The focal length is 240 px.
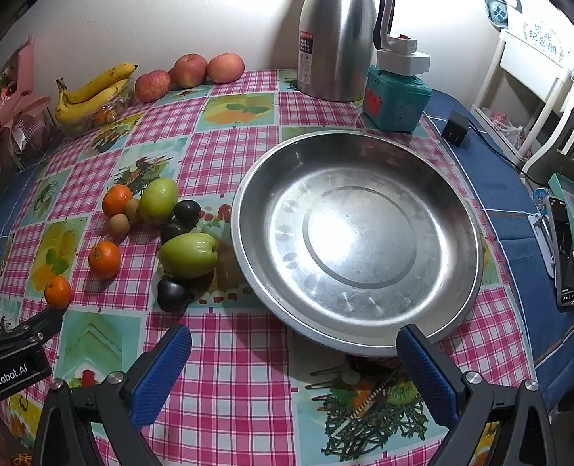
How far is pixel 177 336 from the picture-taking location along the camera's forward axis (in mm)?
90

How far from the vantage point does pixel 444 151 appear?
30.5 centimetres

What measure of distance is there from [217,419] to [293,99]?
1.382 feet

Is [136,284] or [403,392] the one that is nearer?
[403,392]

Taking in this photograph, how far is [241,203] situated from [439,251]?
19.4 centimetres

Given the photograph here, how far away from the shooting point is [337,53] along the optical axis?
29.5 centimetres

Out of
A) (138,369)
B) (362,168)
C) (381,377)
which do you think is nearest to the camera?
(138,369)

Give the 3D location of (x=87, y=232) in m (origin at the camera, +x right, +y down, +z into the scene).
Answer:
(-0.245, -0.008, 0.226)

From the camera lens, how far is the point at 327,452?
0.362 feet

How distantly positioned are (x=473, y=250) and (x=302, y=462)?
0.23 meters

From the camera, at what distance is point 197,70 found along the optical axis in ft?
1.25

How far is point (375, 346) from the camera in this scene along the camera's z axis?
0.14 m

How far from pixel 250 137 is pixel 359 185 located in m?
0.15

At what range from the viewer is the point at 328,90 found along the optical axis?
35.0 centimetres

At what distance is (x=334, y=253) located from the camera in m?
0.21

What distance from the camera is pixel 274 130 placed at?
0.31 meters

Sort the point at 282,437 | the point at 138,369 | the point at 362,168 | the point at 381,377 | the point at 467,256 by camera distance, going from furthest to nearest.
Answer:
the point at 362,168
the point at 467,256
the point at 381,377
the point at 282,437
the point at 138,369

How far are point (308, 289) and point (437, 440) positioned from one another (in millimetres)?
169

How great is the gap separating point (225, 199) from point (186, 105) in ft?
0.82

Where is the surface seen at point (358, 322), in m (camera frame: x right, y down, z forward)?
(0.056, 0.069, 0.175)

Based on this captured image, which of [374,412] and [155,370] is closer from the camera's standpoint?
[155,370]

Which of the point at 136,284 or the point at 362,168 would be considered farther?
the point at 362,168

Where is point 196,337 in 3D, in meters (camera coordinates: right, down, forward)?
(-0.072, 0.081, 0.169)
